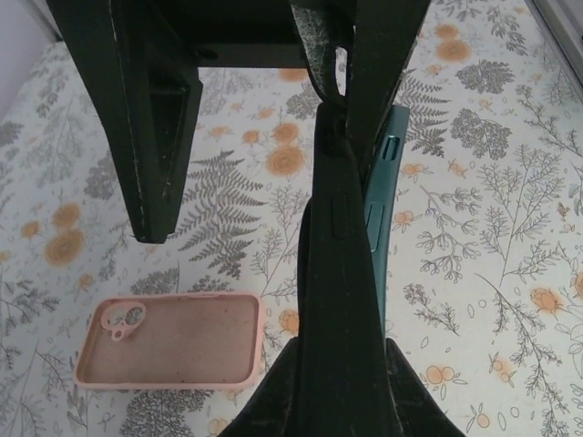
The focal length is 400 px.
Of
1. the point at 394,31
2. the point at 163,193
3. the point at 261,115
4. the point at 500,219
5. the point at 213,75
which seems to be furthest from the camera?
the point at 213,75

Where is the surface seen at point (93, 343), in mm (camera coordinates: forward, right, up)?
(350, -166, -106)

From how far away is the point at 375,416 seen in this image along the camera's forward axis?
0.161ft

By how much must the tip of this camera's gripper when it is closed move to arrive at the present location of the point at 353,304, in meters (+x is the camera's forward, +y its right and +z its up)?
(-0.033, -0.001, 0.021)

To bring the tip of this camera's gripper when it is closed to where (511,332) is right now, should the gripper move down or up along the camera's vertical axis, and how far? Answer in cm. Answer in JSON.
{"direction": "down", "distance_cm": 5.3}

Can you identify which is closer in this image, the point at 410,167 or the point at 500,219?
the point at 500,219

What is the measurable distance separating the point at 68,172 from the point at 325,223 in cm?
48.2

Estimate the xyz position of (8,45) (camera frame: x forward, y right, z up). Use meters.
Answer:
(0.589, -0.394, 0.243)

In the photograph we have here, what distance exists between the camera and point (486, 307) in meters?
0.298

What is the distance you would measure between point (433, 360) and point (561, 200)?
18.9cm

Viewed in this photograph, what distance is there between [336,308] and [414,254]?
291 mm

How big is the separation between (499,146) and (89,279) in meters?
0.419

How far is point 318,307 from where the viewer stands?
2.44 inches

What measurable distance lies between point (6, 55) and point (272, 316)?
54.7cm

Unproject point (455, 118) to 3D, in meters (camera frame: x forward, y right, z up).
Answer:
(0.405, 0.176, 0.107)

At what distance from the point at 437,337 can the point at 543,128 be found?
24.6 cm

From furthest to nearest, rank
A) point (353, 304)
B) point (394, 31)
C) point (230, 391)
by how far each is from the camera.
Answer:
point (230, 391) → point (394, 31) → point (353, 304)

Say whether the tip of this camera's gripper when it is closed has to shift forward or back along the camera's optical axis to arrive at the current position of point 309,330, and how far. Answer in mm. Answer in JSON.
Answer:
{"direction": "back", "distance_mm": 35}

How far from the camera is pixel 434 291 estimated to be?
12.34 inches

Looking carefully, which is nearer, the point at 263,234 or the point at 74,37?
the point at 74,37

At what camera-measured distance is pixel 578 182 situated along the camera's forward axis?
0.337 m

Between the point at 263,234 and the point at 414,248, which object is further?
the point at 263,234

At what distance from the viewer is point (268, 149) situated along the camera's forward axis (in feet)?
1.426

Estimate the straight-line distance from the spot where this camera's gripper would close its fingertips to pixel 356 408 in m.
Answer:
0.046

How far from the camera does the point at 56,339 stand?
0.364 m

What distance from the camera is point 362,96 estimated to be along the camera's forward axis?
0.329ft

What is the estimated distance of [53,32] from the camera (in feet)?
2.180
